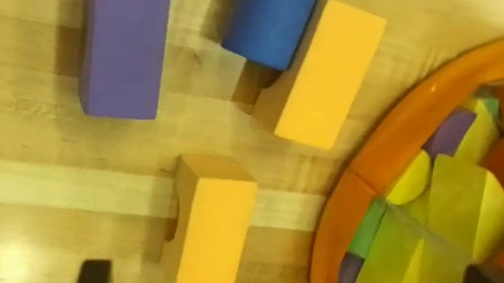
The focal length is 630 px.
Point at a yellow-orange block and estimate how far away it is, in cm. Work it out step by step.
Pixel: (216, 183)
Edges: (177, 221), (246, 233)
Span in the image = sqrt((246 - 177)^2 + (233 - 221)^2) = 70 px
Physical span ≈ 4.1 cm
Distance = focal length * physical span / span in the image = 630 * 4.1 / 70 = 36.9 cm
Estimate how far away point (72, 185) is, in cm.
37.4
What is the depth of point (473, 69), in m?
0.38
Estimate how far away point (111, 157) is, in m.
0.37
